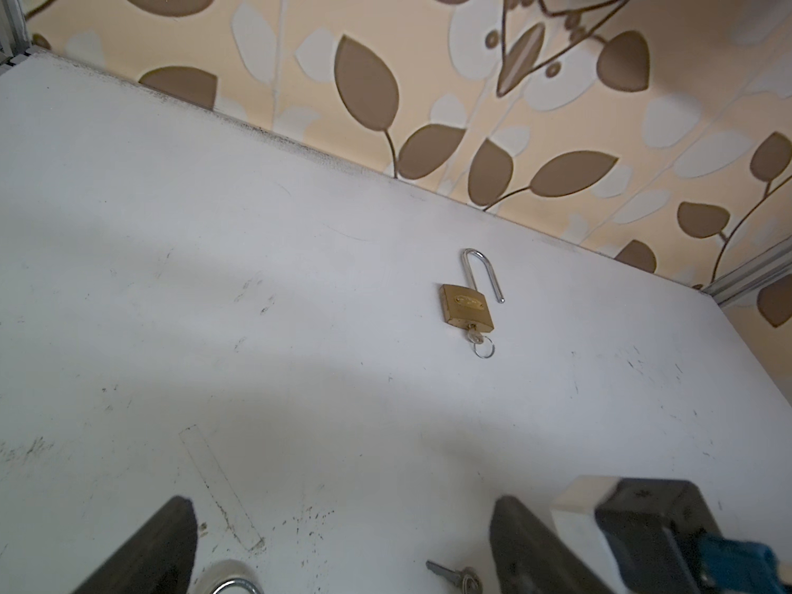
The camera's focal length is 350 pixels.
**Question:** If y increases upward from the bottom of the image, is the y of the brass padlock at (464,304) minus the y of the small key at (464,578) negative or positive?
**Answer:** positive

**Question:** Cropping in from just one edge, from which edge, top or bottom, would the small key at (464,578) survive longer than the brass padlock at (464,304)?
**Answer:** top

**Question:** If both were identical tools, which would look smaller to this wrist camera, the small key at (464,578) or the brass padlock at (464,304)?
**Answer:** the brass padlock

